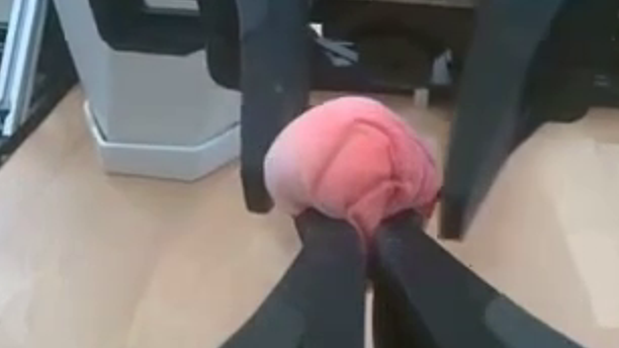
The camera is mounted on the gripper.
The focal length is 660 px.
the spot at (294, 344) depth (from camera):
6.5 centimeters
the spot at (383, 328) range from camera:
8.1 centimeters
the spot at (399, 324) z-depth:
7.4 centimeters
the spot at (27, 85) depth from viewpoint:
50.3 centimeters
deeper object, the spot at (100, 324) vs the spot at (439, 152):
the spot at (439, 152)
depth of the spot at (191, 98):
41.8 centimeters
